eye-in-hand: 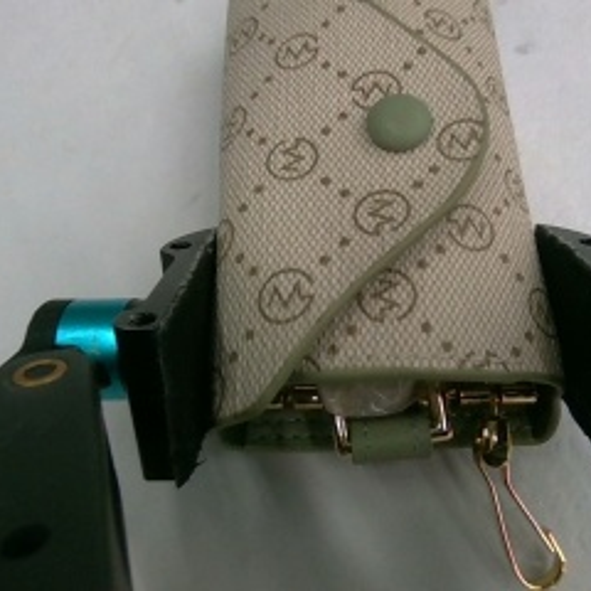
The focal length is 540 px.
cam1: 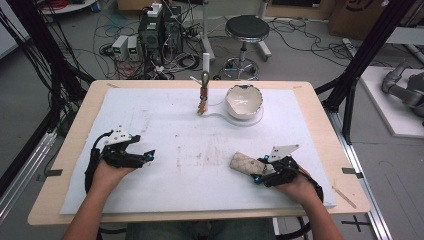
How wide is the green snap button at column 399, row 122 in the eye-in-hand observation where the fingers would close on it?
1cm
